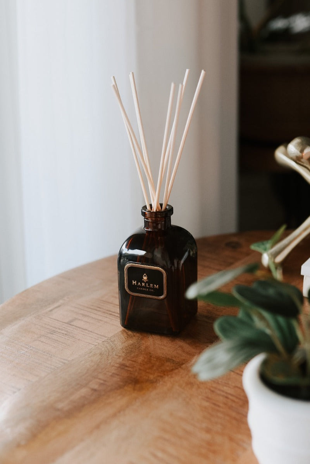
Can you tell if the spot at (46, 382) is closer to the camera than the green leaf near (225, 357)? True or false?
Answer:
False
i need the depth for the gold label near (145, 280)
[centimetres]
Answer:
Its depth is about 80.7 centimetres.
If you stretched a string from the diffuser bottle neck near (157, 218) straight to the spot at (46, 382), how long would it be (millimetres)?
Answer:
The distance is about 187 millimetres.
